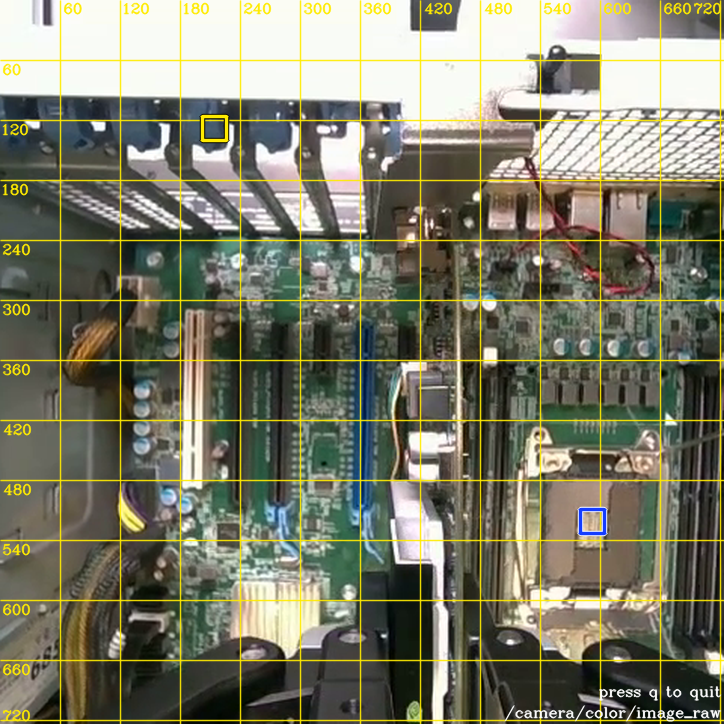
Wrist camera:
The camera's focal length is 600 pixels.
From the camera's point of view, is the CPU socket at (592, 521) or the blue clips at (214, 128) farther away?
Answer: Out of the blue clips at (214, 128) and the CPU socket at (592, 521), the one further from the camera is the CPU socket.
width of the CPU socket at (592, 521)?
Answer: Measured across, the CPU socket at (592, 521) comes to 2.9 in.
